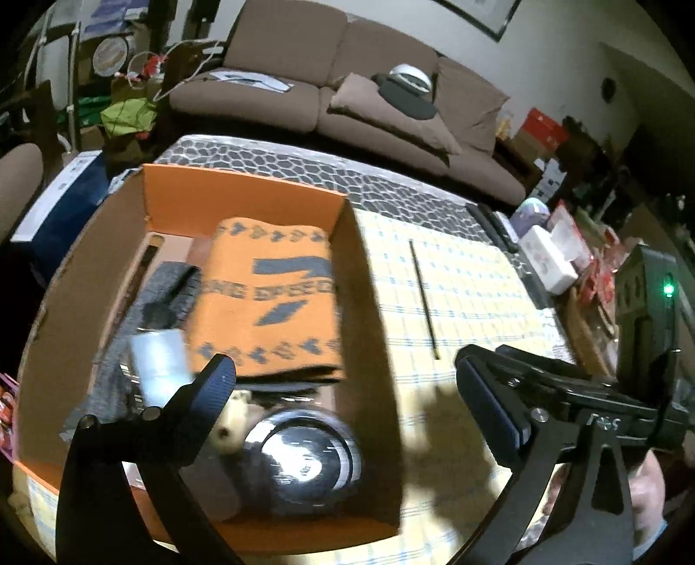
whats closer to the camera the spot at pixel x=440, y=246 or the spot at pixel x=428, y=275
The spot at pixel x=428, y=275.
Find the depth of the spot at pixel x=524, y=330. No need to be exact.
40 centimeters.
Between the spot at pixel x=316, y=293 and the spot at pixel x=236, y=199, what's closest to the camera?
The spot at pixel x=316, y=293.
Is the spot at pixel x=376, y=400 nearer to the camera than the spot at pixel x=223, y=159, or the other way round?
The spot at pixel x=376, y=400.
